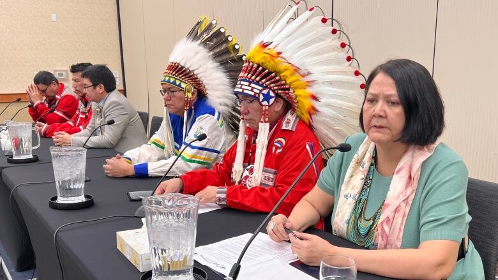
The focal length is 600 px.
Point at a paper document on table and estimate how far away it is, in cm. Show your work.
Position in the image: (251, 257)
Endpoints: (194, 256), (290, 250)
Apparent size = √((290 - 194)² + (256 - 250)²) = 96 px
Actual size ≈ 28.1 cm
Depth = focal length · actual size / apparent size = 600 · 28.1 / 96 = 175.6 cm
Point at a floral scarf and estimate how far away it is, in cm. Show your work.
Position in the image: (393, 196)
Endpoints: (346, 237), (412, 145)
Apparent size = √((412 - 346)² + (237 - 145)²) = 113 px
Actual size ≈ 34.6 cm
Depth = focal length · actual size / apparent size = 600 · 34.6 / 113 = 183.7 cm
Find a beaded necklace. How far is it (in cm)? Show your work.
Position in the image: (359, 217)
Endpoints: (360, 244), (374, 151)
Apparent size = √((374 - 360)² + (244 - 151)²) = 94 px
Actual size ≈ 29.8 cm
Depth = focal length · actual size / apparent size = 600 · 29.8 / 94 = 190.2 cm
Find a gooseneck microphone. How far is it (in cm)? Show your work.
Position in the image: (147, 192)
Endpoints: (133, 214), (202, 133)
Apparent size = √((202 - 133)² + (214 - 133)²) = 106 px
Actual size ≈ 40.2 cm
Depth = focal length · actual size / apparent size = 600 · 40.2 / 106 = 227.5 cm
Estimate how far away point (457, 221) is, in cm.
169.7
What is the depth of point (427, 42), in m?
2.826
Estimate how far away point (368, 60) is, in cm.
313.0
